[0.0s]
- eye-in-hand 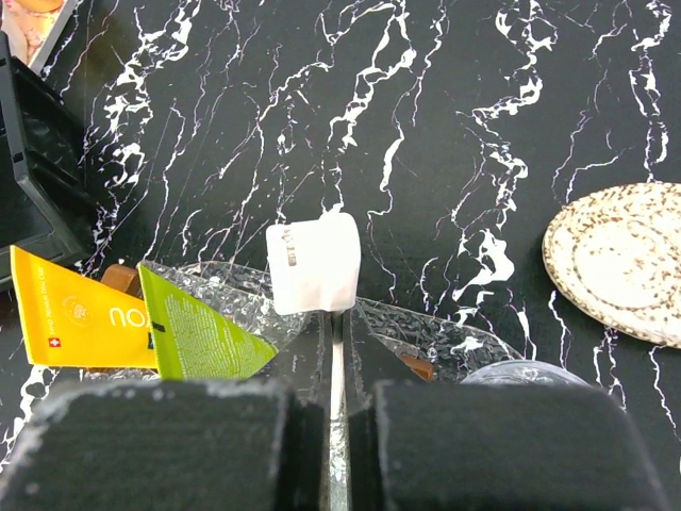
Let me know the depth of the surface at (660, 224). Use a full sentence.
The depth of the surface at (660, 224) is 28.5 centimetres.

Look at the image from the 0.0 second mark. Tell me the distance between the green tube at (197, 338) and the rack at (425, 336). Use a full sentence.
The real-world distance between the green tube at (197, 338) and the rack at (425, 336) is approximately 17.2 centimetres.

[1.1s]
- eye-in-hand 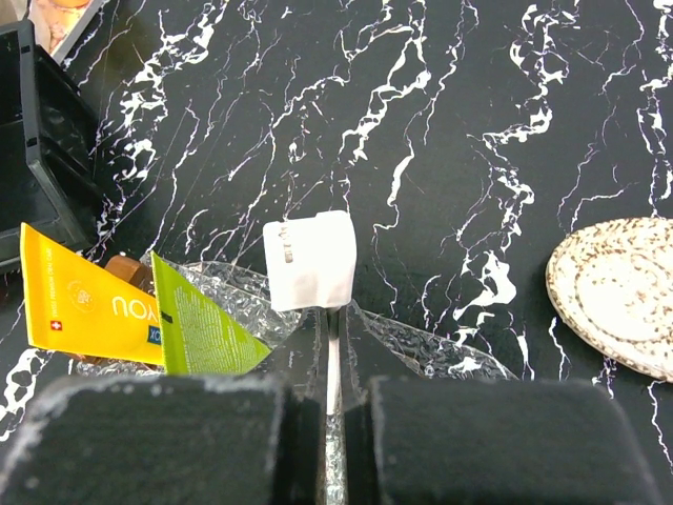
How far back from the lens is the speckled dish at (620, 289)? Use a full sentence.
Measured from the camera, the speckled dish at (620, 289) is 27.9 centimetres away.

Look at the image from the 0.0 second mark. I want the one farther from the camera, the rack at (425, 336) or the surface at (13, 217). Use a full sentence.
Between the surface at (13, 217) and the rack at (425, 336), the one that lies farther from the camera is the surface at (13, 217).

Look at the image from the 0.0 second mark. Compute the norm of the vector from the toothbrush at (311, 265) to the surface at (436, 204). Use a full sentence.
A string stretched from the toothbrush at (311, 265) to the surface at (436, 204) would measure 23.3 centimetres.

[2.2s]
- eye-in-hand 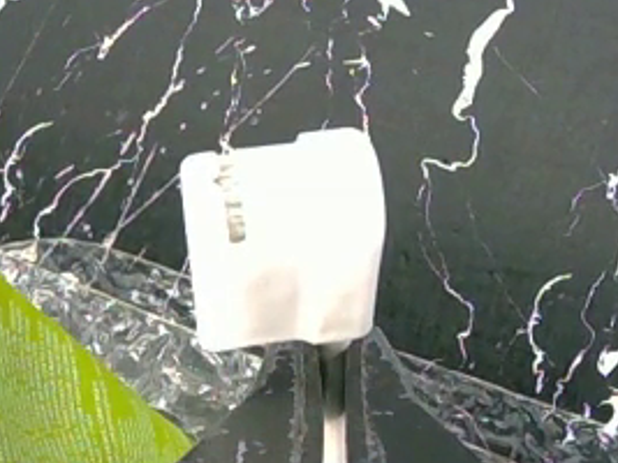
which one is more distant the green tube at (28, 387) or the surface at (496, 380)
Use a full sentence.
From the camera's viewpoint, the farther of the green tube at (28, 387) and the surface at (496, 380) is the surface at (496, 380).

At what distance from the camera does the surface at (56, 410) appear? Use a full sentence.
From the lens, the surface at (56, 410) is about 14.9 centimetres away.

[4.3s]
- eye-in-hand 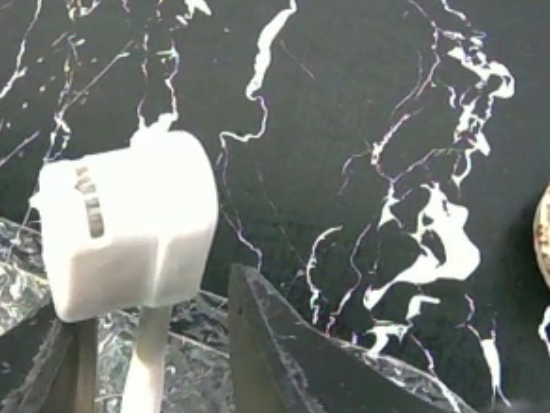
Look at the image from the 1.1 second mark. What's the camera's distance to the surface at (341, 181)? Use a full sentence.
The depth of the surface at (341, 181) is 33.4 centimetres.

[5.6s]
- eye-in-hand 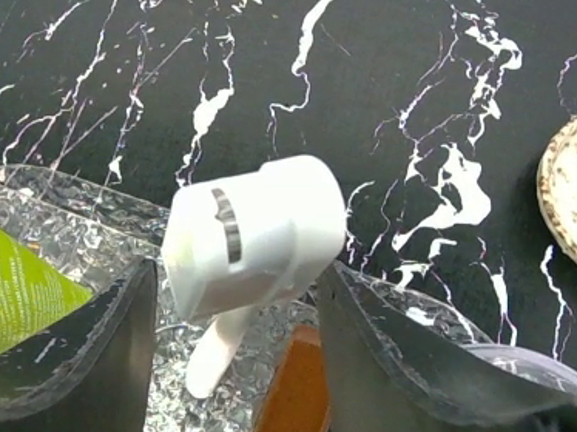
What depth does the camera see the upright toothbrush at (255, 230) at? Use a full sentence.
The distance between the lens and the upright toothbrush at (255, 230) is 7.7 centimetres.

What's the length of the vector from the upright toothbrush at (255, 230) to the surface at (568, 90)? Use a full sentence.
distance from the upright toothbrush at (255, 230) to the surface at (568, 90) is roughly 26.6 centimetres

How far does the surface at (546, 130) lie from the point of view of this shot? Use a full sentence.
The camera is separated from the surface at (546, 130) by 29.0 centimetres.

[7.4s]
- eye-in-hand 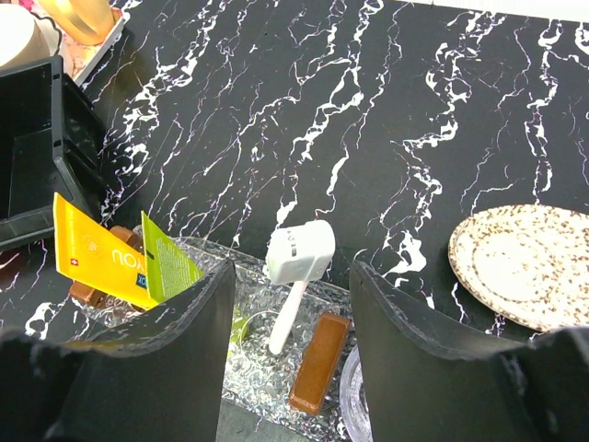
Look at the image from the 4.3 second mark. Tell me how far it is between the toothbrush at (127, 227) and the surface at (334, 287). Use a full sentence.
The Euclidean distance from the toothbrush at (127, 227) to the surface at (334, 287) measures 18.9 centimetres.

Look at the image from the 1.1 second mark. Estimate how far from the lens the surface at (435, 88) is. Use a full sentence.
As far as I can tell, the surface at (435, 88) is 36.0 centimetres from the camera.

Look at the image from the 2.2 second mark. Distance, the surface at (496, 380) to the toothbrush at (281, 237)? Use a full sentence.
The distance from the surface at (496, 380) to the toothbrush at (281, 237) is 19.4 centimetres.

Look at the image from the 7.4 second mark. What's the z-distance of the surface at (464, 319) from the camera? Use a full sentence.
The camera sees the surface at (464, 319) at a depth of 29.7 centimetres.

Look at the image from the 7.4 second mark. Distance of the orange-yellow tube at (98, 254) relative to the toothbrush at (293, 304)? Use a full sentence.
Going straight from the toothbrush at (293, 304) to the orange-yellow tube at (98, 254) covers 10.9 centimetres.

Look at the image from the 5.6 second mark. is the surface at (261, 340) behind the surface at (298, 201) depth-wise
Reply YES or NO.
YES.

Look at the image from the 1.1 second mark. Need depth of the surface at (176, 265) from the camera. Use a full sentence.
In camera coordinates, the surface at (176, 265) has a depth of 31.3 centimetres.

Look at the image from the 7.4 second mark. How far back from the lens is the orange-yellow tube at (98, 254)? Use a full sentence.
As far as I can tell, the orange-yellow tube at (98, 254) is 19.5 centimetres from the camera.

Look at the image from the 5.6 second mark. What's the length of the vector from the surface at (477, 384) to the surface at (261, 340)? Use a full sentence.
Taking depth into account, the surface at (477, 384) and the surface at (261, 340) are 12.4 centimetres apart.

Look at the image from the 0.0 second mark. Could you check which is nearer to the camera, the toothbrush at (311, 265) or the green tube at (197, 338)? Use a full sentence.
Measured from the camera, the closer of the toothbrush at (311, 265) and the green tube at (197, 338) is the toothbrush.

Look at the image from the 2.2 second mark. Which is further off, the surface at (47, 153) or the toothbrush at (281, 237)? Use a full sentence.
Between the surface at (47, 153) and the toothbrush at (281, 237), the one lying at greater depth is the surface at (47, 153).

